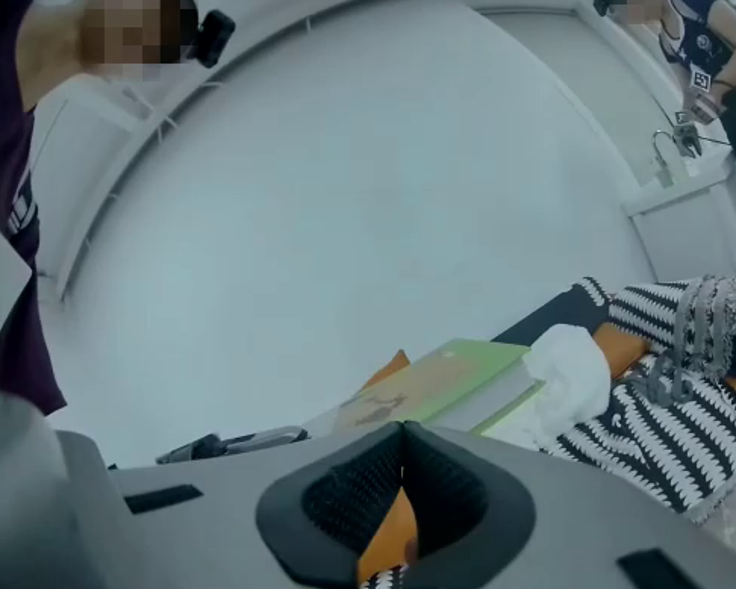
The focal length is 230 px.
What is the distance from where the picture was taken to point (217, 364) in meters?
0.984

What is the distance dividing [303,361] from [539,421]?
85.5 centimetres

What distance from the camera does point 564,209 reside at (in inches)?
28.11

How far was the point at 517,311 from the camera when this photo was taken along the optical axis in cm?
74.3

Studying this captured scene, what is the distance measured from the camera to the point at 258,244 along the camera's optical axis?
3.139 ft

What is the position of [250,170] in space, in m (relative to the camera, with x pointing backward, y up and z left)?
(-0.989, 0.590, 0.571)

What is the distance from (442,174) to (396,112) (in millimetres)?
382

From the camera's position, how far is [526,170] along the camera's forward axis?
0.752 metres

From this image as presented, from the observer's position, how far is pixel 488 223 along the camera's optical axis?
2.555 ft

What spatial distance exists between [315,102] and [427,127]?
1.874ft

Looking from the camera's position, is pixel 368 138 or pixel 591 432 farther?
pixel 368 138

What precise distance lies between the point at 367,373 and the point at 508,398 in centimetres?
75.3

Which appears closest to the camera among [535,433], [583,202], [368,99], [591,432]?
[591,432]

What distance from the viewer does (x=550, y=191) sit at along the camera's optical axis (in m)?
0.728

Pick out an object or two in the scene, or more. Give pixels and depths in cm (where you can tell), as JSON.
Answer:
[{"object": "white cloth", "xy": [577, 367], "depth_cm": 46.7}, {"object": "book", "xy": [447, 380]}]

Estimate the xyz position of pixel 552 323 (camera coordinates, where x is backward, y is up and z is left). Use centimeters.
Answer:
(-65.1, -9.7, -65.1)

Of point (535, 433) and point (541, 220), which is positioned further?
point (541, 220)

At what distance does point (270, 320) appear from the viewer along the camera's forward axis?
93.0 cm
